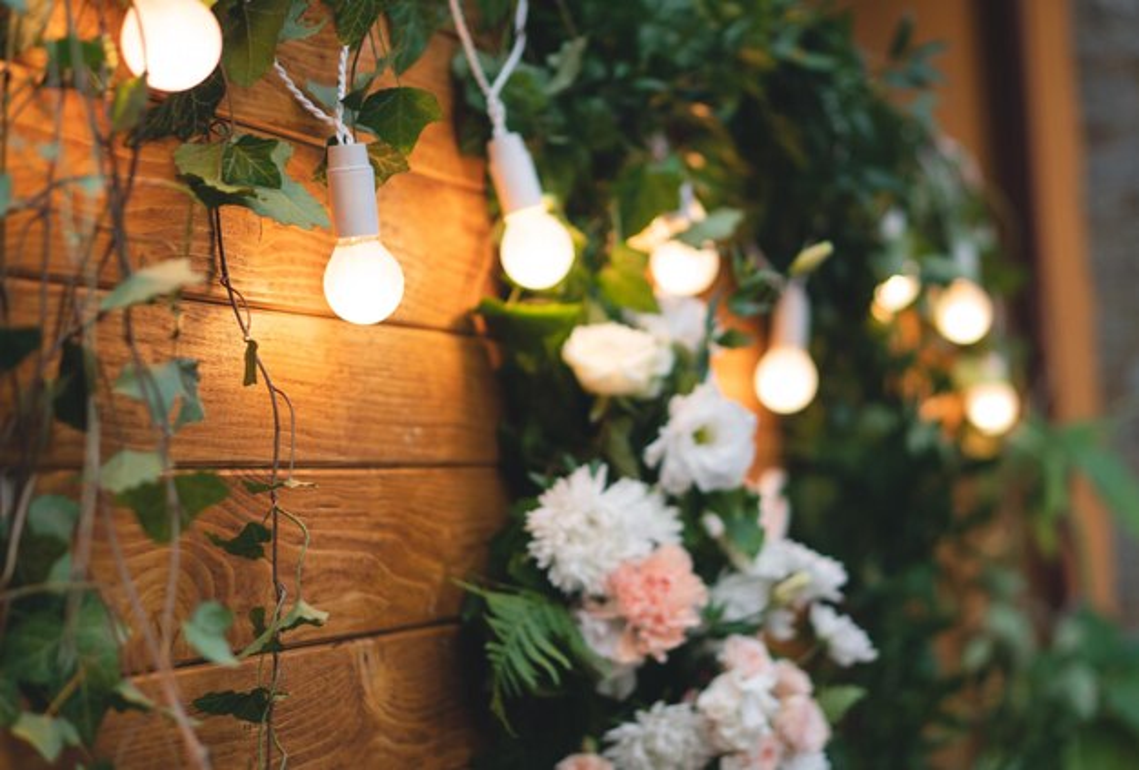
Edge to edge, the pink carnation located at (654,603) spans 0.069 meters.
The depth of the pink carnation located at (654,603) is 0.937 meters.
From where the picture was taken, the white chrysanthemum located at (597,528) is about 0.942 meters away.
